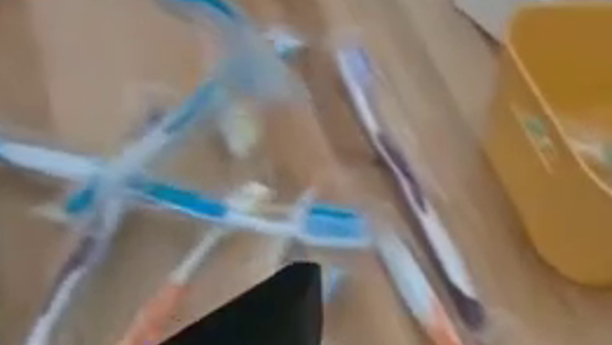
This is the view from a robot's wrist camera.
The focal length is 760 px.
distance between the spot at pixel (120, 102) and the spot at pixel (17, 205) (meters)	0.08
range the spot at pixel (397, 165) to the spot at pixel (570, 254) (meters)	0.10
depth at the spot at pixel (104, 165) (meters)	0.36
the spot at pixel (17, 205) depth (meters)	0.36
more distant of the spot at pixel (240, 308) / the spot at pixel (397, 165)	spot at pixel (397, 165)
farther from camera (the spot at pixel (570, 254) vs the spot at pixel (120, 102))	spot at pixel (120, 102)
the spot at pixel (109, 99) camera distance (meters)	0.41
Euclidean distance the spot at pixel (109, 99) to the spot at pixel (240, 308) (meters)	0.34
